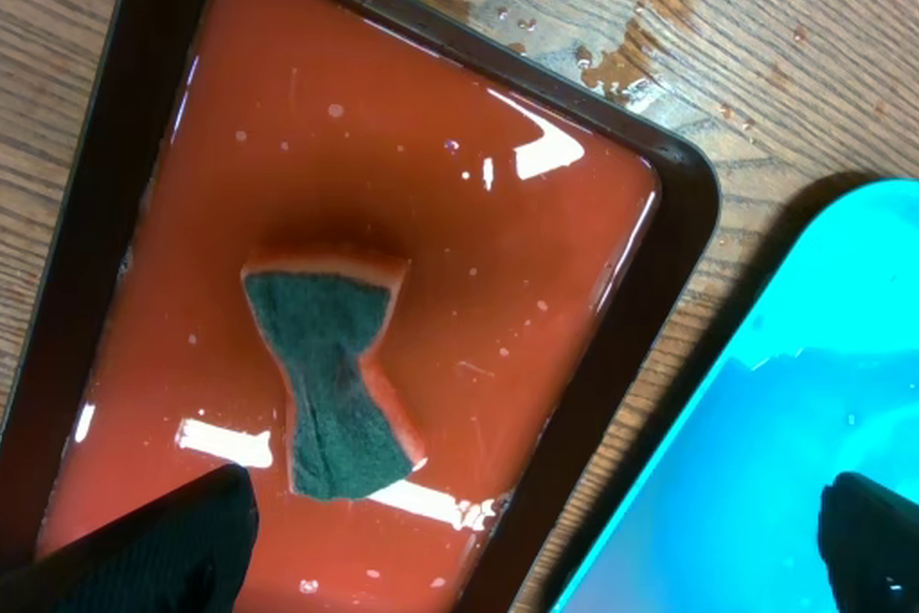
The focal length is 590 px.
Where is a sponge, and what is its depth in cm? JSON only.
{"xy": [319, 292], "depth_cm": 19.2}
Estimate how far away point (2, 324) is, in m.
0.21
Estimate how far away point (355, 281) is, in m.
0.19
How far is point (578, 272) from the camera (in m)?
0.24
